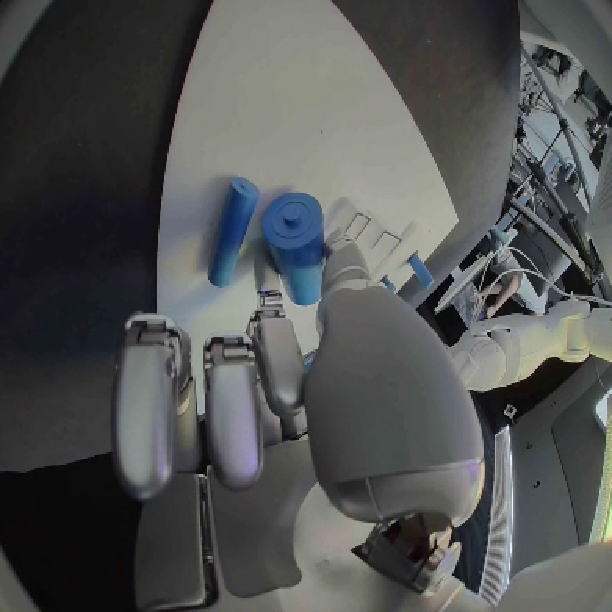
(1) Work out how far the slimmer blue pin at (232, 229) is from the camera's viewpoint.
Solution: It's roughly 4 inches from the lens.
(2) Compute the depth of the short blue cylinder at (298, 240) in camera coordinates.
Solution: Around 4 inches.
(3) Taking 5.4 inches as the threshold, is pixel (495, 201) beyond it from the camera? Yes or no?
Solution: yes
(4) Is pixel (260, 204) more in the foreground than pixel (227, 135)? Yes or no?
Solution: no
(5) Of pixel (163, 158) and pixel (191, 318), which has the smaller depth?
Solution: Closer: pixel (163, 158)
